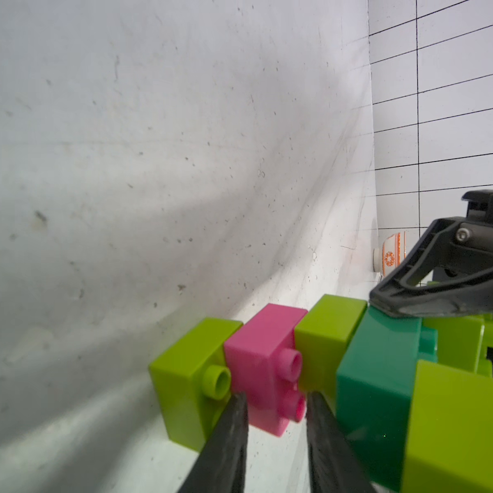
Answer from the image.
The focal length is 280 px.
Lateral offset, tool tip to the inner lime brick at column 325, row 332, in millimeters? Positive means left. -23
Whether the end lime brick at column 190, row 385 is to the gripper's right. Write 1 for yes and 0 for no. 0
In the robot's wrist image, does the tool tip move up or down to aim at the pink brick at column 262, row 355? up
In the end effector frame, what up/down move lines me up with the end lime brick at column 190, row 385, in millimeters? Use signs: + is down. -16
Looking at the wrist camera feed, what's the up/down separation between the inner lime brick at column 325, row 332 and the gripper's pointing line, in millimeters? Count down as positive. -19
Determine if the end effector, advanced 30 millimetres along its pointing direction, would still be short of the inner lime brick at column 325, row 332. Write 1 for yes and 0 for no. 0
